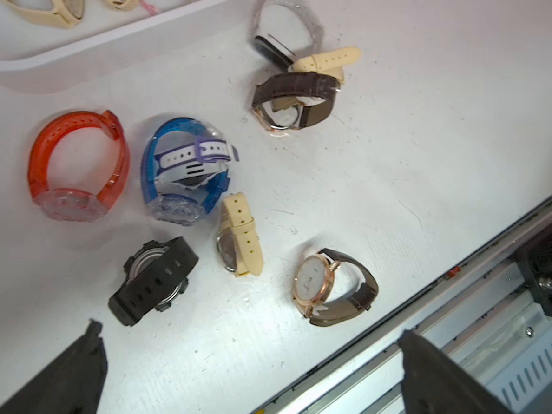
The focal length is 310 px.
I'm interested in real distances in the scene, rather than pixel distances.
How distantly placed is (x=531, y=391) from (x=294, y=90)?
355mm

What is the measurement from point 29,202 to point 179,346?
149 mm

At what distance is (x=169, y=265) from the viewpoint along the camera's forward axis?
0.18 metres

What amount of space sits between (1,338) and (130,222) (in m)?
0.11

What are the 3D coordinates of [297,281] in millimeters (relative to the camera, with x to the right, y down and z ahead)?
(16, 56, 266)

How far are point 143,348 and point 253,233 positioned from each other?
0.12 metres

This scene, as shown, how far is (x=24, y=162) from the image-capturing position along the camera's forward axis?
21.1 centimetres

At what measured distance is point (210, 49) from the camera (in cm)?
26.3

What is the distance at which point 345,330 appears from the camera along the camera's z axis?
286 mm

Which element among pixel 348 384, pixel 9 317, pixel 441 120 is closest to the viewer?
pixel 9 317

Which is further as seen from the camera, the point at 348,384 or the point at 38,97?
the point at 348,384

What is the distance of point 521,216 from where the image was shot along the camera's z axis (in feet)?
1.19

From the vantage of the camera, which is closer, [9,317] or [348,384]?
[9,317]

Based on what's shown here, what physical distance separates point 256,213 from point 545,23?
440 millimetres

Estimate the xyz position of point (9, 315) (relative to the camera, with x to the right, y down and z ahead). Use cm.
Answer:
(-18.3, 6.9, 20.4)

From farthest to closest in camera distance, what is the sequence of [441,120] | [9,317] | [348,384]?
[441,120], [348,384], [9,317]

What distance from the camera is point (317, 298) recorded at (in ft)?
0.79

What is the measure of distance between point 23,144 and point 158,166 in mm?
104

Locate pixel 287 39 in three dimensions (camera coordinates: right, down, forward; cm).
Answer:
(1.0, -15.0, 28.7)

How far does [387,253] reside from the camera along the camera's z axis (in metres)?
0.31

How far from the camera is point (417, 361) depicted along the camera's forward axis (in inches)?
3.63

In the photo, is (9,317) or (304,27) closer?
(9,317)

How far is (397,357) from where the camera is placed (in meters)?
0.30
